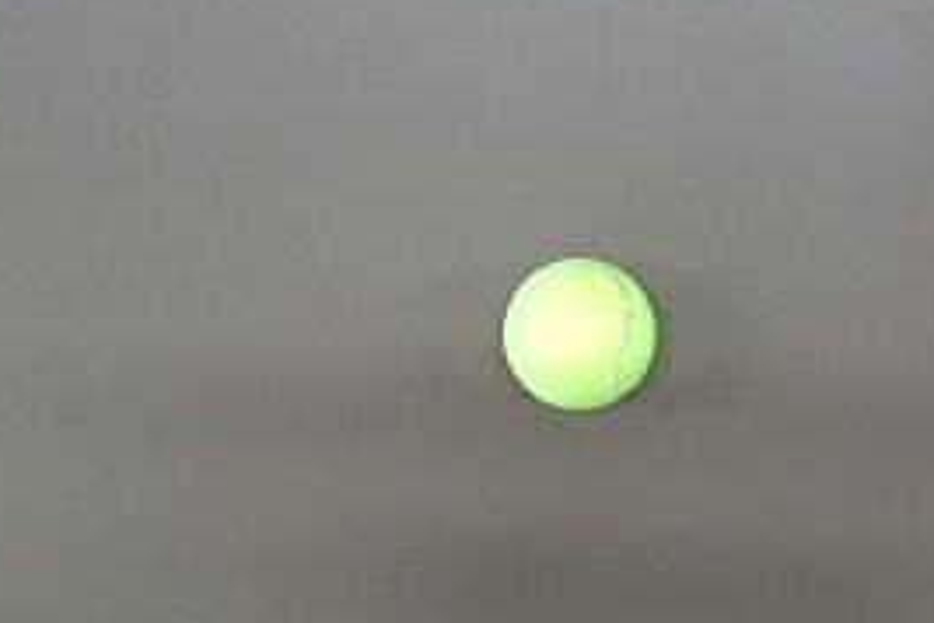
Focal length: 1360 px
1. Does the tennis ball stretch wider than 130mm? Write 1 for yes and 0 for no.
0
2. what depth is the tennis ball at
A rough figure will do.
570mm
